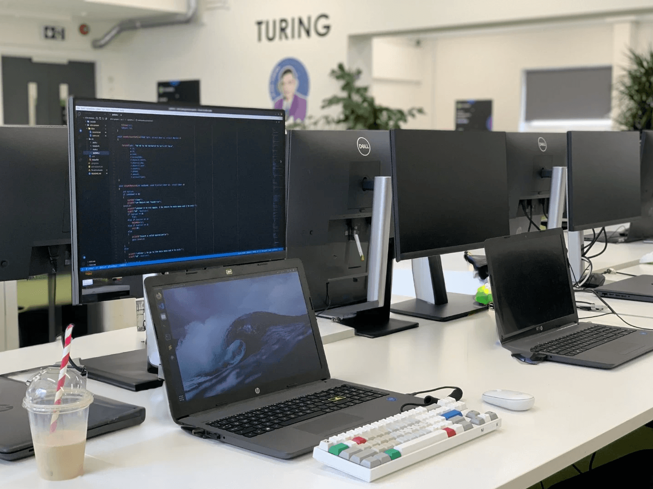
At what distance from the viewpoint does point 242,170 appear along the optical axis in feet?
4.95

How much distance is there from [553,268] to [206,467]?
3.62ft

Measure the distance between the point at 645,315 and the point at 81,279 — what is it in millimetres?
1491

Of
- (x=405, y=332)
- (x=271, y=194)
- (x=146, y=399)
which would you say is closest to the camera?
(x=146, y=399)

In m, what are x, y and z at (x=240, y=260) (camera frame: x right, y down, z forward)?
(-0.18, 0.03, 1.52)

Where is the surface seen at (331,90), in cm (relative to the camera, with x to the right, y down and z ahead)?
(5, -152, 738)

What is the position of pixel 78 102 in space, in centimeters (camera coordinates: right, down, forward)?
(-41, -24, 125)

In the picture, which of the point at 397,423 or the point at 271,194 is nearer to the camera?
the point at 397,423

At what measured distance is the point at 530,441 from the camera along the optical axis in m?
1.13

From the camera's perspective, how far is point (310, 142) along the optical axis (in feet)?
5.99

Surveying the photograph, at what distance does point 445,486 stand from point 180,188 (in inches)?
29.0

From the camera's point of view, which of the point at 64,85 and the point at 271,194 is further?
the point at 64,85

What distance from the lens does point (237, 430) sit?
1.13 m

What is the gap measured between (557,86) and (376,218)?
7.91 m

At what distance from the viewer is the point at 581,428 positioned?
1.18m

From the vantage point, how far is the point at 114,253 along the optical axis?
1.32 meters

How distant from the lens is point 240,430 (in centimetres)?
113

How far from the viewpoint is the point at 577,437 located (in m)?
1.14

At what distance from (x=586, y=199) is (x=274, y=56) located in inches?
235

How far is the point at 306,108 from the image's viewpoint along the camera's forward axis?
7.58 meters

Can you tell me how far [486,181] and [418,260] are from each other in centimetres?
30

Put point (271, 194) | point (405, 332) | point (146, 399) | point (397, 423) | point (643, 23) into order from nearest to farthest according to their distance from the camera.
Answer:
point (397, 423) < point (146, 399) < point (271, 194) < point (405, 332) < point (643, 23)

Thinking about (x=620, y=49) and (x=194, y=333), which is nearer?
(x=194, y=333)
